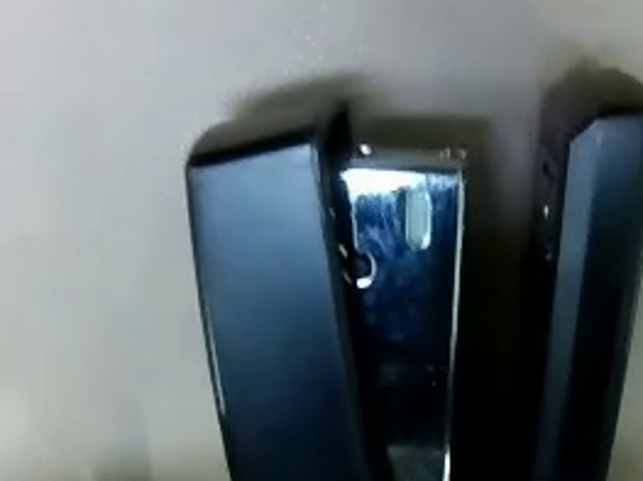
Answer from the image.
[request] What distance is the black stapler at column 411, row 452 from the camera at (cm)? Just the number.
[reply] 11.4
[request] Which of point column 333, row 355 and point column 517, row 325 is the camera farther from?
[reply] point column 517, row 325
[request] Which is the more faraway one, point column 370, row 213 or point column 636, row 355?
[reply] point column 636, row 355
[request] For this image, determine the depth of point column 13, row 228. Answer in cm. Just the number.
[reply] 13.3
[request] what is distance of point column 67, row 377 to the camera
Answer in cm. Just the number.
[reply] 14.0
[request] I want to know how far point column 167, row 15 is from the camera. Answer in cm. Just the number.
[reply] 12.2
